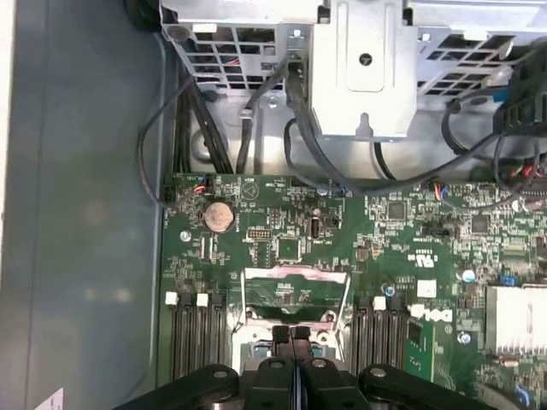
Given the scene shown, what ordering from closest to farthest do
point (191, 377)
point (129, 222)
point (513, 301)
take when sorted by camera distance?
1. point (191, 377)
2. point (129, 222)
3. point (513, 301)

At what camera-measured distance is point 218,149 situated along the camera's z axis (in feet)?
0.81

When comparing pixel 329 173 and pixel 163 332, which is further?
pixel 163 332

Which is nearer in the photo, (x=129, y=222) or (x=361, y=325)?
(x=129, y=222)

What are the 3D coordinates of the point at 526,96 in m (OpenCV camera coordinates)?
(0.128, -0.057, 0.169)

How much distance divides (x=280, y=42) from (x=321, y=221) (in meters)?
0.12

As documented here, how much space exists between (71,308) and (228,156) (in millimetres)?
151

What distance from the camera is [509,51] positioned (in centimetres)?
16.9

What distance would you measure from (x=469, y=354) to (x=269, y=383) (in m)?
0.20

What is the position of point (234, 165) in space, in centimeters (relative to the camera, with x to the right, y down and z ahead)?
(-2.8, -3.3, 25.5)

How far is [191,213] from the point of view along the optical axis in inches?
9.34

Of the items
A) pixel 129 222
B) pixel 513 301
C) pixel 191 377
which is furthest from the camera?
pixel 513 301

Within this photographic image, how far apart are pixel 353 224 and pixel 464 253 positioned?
0.261ft

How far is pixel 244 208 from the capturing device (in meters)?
0.24

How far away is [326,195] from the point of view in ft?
0.77

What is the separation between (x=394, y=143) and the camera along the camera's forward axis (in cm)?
25.0

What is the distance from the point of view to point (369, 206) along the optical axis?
0.23 m

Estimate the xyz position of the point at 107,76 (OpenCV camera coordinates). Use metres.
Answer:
(-0.077, -0.062, 0.158)

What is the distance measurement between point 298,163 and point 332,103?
0.10m

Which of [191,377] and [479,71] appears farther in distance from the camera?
[479,71]

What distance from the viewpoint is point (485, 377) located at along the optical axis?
230mm

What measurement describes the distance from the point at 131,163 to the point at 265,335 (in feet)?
0.46

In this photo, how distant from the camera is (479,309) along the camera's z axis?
0.760ft
